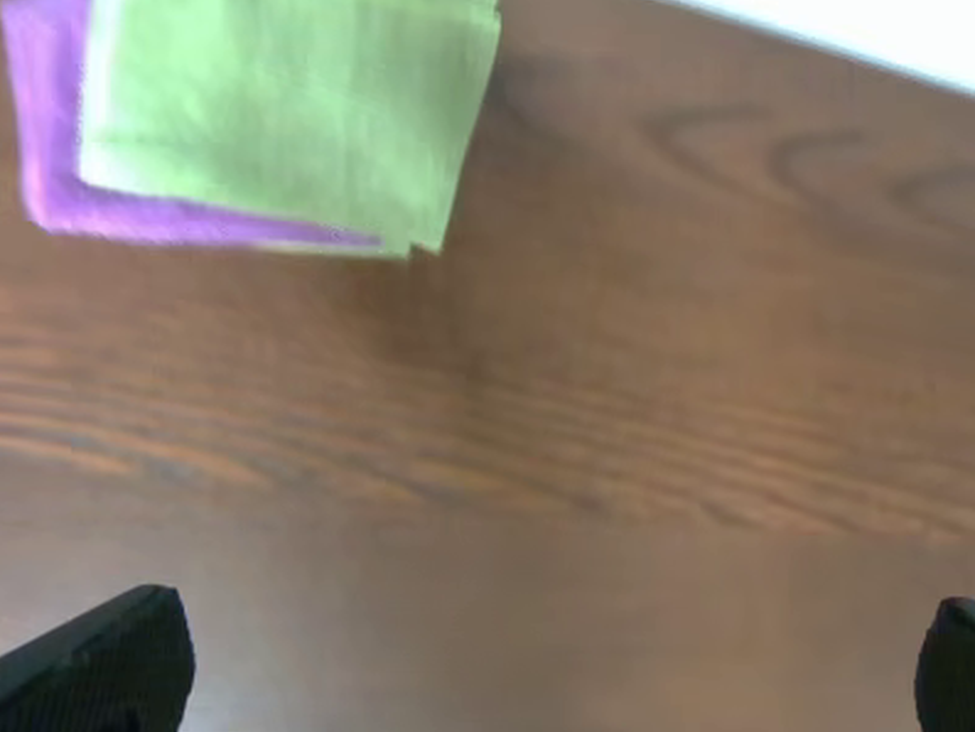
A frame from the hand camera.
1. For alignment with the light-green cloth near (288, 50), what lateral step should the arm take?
10.6 centimetres to the left
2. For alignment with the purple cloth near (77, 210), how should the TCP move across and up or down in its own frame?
20.1 centimetres to the left, 2.3 centimetres down
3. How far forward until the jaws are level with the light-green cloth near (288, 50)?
27.3 centimetres
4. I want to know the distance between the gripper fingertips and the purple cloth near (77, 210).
32.9 centimetres
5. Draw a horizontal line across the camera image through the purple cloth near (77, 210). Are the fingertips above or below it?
below
